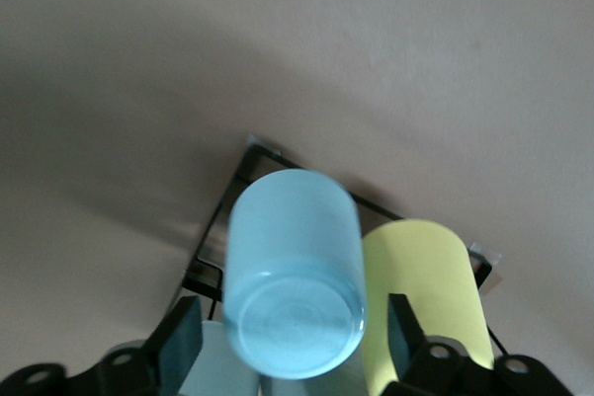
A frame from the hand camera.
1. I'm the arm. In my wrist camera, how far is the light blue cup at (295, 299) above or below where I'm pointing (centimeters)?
Up 0.6 cm.
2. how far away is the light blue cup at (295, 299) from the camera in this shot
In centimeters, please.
15.8 cm.
